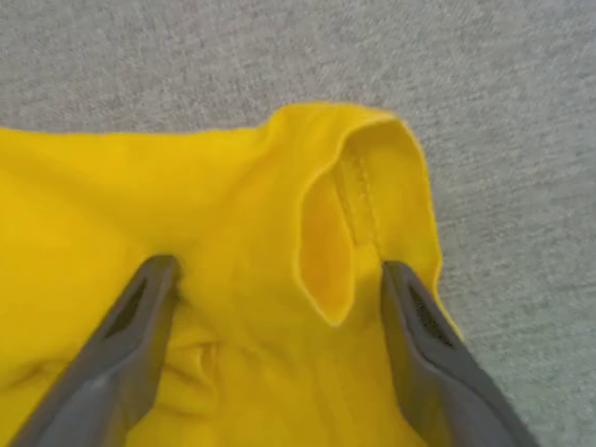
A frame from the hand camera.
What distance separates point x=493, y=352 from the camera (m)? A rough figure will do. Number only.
0.09
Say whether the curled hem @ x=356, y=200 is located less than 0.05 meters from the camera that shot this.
No
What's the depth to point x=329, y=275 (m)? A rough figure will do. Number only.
0.10
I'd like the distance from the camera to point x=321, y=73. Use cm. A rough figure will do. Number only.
10
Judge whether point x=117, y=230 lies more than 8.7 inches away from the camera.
No
